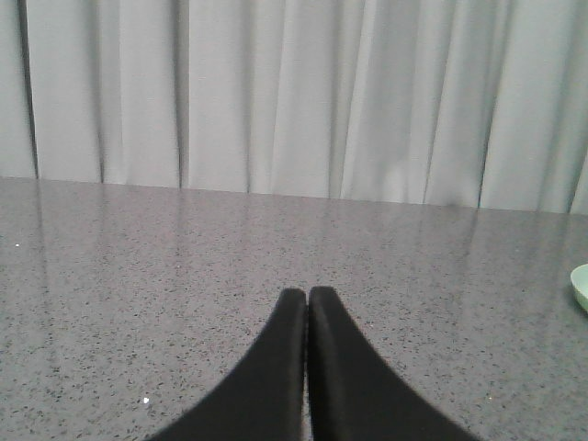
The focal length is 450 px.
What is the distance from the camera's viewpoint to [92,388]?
28.2cm

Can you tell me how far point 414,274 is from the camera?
1.557ft

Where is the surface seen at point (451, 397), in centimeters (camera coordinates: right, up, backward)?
(10.9, -12.6, -29.3)

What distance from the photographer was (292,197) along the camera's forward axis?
73.9 cm

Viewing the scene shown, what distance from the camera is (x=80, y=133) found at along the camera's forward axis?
73.4 cm

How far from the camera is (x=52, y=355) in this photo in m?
0.312

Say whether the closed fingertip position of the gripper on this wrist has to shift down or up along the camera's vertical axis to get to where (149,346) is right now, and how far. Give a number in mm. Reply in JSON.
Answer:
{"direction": "down", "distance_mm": 75}

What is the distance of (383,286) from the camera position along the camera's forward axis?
443 millimetres

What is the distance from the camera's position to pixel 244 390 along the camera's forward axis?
0.232 ft

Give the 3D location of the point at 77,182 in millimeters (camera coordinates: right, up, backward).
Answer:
(-336, 31, -751)

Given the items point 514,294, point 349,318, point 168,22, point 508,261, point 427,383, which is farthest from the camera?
point 168,22

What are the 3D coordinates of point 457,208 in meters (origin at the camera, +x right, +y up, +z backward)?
(0.284, -0.012, -0.738)

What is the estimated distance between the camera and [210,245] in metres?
0.518

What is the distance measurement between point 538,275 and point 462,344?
7.79 inches

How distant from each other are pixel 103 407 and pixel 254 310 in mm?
143

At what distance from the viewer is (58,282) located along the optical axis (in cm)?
41.2

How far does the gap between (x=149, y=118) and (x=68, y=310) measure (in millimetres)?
414

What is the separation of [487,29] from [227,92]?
402 millimetres

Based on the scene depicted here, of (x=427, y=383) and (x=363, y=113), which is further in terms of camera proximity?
(x=363, y=113)

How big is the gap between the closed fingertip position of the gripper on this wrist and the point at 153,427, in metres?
0.180

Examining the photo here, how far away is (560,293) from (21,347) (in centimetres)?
47.6

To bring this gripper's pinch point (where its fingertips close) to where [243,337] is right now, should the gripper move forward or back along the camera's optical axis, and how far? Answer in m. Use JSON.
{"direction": "forward", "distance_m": 0.224}

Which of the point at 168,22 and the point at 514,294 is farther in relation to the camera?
the point at 168,22

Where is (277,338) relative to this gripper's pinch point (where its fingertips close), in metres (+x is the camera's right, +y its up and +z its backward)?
(-0.001, 0.003, 0.033)

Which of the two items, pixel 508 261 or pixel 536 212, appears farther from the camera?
pixel 536 212

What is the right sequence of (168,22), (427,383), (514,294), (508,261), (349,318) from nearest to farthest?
(349,318) → (427,383) → (514,294) → (508,261) → (168,22)

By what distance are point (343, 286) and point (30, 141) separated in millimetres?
582
